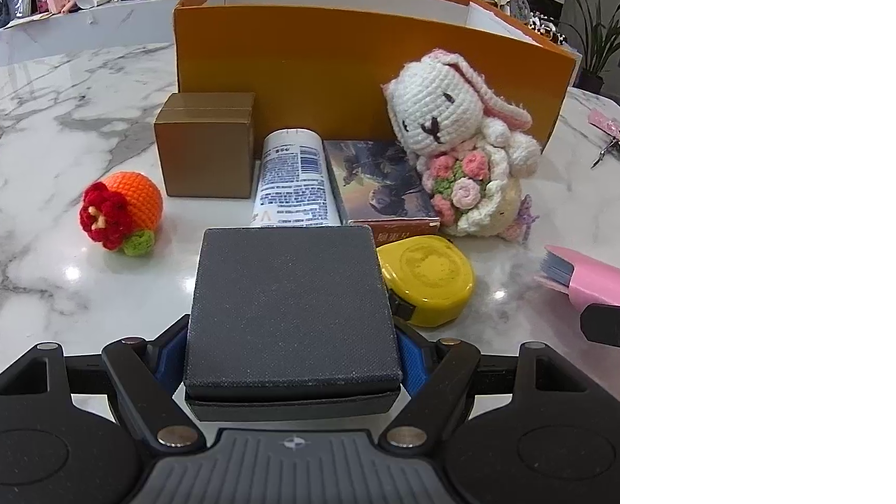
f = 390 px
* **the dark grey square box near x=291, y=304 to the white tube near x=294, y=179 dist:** 12.2 centimetres
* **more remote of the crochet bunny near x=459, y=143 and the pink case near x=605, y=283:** the crochet bunny
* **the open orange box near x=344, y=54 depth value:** 22.3 centimetres
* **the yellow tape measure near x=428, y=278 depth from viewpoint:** 19.0 centimetres
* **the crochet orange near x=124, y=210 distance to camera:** 18.6 centimetres
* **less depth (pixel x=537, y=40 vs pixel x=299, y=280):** pixel x=299, y=280
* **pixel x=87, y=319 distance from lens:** 17.9 centimetres
